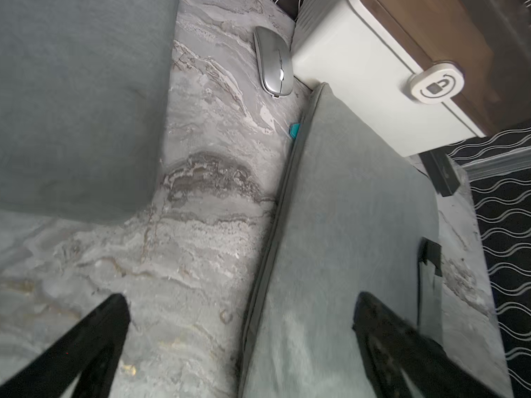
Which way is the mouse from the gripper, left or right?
Right
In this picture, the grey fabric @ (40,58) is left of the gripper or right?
Left
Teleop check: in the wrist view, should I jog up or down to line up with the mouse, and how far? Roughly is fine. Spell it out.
Up eight centimetres
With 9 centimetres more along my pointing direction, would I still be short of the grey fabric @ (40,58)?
Yes
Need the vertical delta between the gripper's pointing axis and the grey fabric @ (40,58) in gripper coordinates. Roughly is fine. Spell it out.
Up nine centimetres
